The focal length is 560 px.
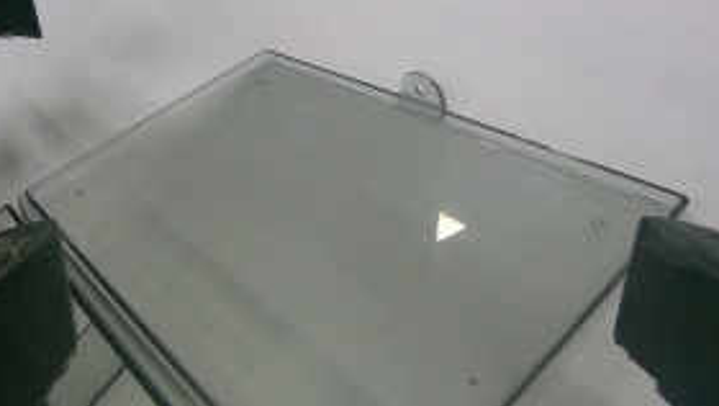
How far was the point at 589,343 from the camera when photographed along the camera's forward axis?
0.15 meters

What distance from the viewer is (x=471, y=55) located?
0.22m

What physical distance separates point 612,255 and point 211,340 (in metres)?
0.12

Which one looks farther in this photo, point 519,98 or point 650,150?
point 519,98

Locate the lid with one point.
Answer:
[340,255]

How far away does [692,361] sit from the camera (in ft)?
0.26

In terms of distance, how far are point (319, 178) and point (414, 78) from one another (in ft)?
0.18

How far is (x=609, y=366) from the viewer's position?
141 mm

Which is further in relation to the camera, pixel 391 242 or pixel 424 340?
pixel 391 242

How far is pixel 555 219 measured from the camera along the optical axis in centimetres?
16.9

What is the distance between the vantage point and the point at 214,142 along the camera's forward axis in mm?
244

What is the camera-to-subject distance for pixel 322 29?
0.864ft

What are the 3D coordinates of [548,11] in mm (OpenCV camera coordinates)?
(69, -70, 219)

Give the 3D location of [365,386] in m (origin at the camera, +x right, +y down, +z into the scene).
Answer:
(0.002, 0.053, 0.157)

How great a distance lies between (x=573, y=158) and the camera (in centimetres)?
17.9

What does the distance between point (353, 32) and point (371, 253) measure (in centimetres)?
11.7

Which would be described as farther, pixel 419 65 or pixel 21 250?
pixel 419 65

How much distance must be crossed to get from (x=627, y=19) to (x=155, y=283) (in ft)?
0.63
